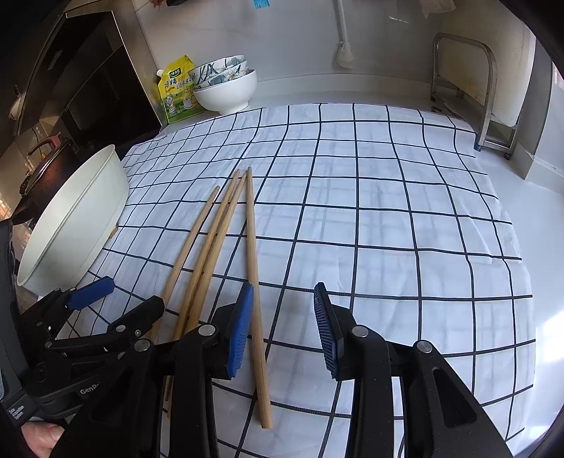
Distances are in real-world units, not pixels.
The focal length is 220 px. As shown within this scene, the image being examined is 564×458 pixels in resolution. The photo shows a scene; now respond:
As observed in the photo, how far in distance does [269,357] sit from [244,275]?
6.3 centimetres

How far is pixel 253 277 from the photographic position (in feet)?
0.500

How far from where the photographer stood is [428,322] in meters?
0.108

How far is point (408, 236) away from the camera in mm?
147

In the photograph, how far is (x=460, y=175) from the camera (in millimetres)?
170

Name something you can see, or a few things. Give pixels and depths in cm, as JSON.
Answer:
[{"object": "stacked bowls", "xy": [226, 88], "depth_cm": 31.4}]

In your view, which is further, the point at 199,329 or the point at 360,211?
the point at 360,211

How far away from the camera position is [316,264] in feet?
0.498

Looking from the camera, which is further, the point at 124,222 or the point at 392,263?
the point at 124,222

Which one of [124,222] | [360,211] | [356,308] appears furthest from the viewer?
[124,222]

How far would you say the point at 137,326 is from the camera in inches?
4.29

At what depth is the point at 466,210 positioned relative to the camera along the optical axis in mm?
144

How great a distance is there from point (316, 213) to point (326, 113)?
17.1 cm

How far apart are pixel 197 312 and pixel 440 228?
0.658ft

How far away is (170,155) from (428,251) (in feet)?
1.267

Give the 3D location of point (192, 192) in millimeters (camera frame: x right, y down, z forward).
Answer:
(-104, -55, 231)

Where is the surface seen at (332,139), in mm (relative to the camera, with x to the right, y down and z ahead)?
(62, -125, 244)

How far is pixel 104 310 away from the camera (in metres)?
0.159
